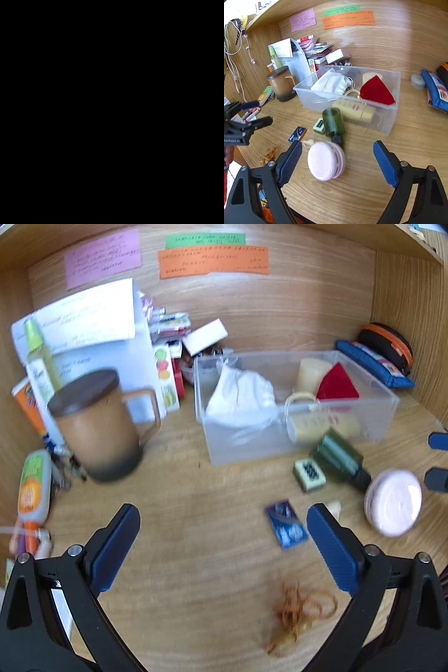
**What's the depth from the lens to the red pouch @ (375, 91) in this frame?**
22.9cm.

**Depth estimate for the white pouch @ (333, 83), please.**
30.8cm.

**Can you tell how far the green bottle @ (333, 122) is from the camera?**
20.0cm.

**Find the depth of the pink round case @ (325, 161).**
13.3cm.

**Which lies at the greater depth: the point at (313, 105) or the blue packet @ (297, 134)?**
The point at (313, 105).

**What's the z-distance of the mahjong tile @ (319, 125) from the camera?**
23.3cm.

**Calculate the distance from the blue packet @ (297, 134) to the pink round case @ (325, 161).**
12.8cm.

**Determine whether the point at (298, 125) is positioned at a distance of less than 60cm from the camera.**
Yes.

